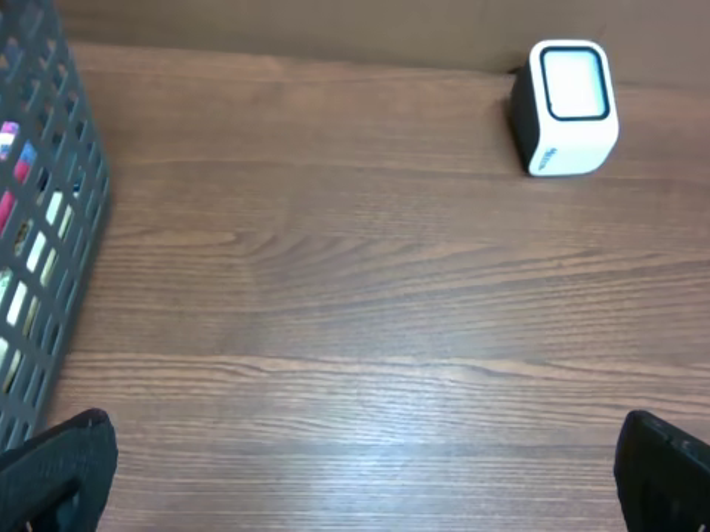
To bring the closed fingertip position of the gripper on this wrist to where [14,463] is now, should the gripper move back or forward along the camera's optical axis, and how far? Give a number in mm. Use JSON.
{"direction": "back", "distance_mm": 28}

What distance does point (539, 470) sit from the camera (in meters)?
0.392

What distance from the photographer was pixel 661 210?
0.532 metres

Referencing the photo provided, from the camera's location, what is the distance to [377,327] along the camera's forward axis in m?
0.435

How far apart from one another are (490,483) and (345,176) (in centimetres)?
32.1

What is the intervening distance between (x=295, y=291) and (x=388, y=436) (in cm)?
15.1

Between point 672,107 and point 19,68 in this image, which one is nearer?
point 19,68

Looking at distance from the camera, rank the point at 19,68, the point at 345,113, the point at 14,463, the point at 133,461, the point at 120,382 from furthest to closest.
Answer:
the point at 345,113
the point at 120,382
the point at 133,461
the point at 19,68
the point at 14,463

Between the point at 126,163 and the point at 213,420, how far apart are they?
0.280 metres

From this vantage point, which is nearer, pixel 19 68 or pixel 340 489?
pixel 19 68

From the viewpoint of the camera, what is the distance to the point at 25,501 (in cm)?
6.5

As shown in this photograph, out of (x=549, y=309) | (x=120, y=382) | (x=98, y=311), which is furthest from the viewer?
(x=549, y=309)

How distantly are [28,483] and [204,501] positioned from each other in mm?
335

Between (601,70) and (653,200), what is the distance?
157mm

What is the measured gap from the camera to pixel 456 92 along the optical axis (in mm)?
585

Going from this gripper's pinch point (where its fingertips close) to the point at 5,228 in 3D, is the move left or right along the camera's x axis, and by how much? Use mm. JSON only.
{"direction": "left", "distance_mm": 207}

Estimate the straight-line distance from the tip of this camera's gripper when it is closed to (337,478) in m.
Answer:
0.310

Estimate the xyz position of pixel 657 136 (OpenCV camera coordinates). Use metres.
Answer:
(0.371, -0.159, 0.585)

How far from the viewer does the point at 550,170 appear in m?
0.526

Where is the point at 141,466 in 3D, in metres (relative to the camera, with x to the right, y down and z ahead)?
(-0.163, 0.153, 0.365)

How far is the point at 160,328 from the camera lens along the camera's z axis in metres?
0.416

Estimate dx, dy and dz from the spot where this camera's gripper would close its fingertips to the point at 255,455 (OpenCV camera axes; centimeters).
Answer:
(-7.8, 11.6, 28.2)

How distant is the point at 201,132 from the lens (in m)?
0.518

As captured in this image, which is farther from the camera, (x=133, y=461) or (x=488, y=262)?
(x=488, y=262)

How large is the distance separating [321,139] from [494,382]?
309mm

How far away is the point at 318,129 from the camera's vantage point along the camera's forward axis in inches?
21.13

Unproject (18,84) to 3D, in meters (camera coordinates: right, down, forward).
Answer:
(-0.195, -0.105, 0.276)
